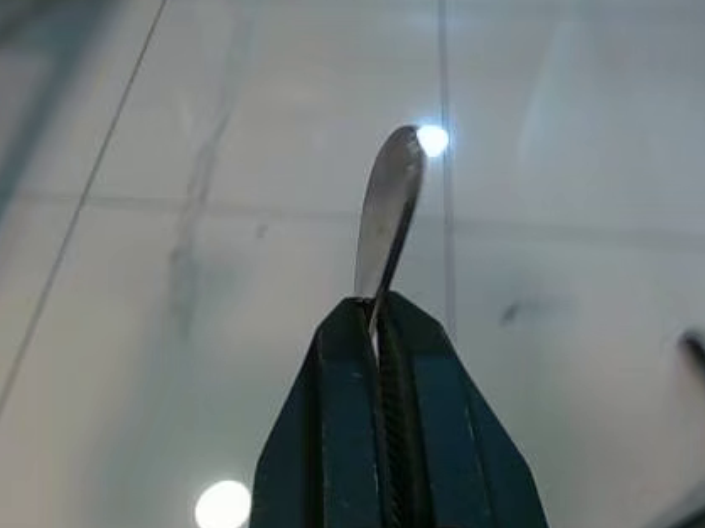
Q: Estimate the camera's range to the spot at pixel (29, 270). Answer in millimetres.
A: That's 914 mm.
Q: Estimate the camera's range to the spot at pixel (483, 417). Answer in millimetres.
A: That's 82 mm.
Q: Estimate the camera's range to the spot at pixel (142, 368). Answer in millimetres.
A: That's 839 mm.
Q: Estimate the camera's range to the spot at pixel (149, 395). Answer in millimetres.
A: That's 820 mm.
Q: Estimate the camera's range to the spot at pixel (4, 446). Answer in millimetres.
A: That's 781 mm.
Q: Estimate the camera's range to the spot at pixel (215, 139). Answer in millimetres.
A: That's 1064 mm.
